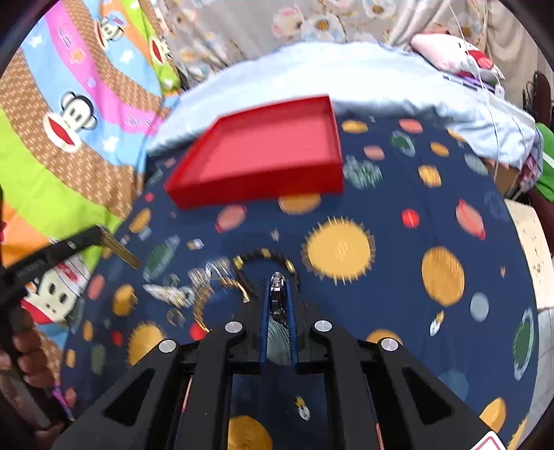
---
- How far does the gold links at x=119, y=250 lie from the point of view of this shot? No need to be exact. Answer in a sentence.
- The gold links at x=119, y=250 lies at roughly 17cm from the camera.
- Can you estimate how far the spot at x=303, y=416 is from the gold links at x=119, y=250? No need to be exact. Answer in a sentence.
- The straight-line distance between the gold links at x=119, y=250 and the spot at x=303, y=416 is 22cm.
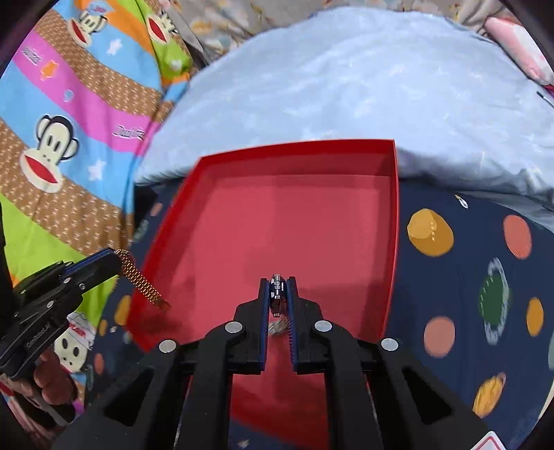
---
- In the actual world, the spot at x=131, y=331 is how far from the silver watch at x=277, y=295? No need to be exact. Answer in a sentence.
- As the crow flies, the spot at x=131, y=331 to the silver watch at x=277, y=295 is 20cm.
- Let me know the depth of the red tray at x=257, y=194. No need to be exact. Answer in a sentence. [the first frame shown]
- From the lens, the red tray at x=257, y=194 is about 26cm away.
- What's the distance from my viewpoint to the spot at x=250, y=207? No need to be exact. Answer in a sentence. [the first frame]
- The camera is separated from the spot at x=250, y=207 by 27cm.
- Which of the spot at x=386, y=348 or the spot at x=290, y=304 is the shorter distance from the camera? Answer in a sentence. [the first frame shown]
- Between the spot at x=290, y=304 and the spot at x=386, y=348, the nearer to the camera turns out to be the spot at x=386, y=348.
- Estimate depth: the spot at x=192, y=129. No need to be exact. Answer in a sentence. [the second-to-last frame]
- From the lens, the spot at x=192, y=129 is about 45cm away.
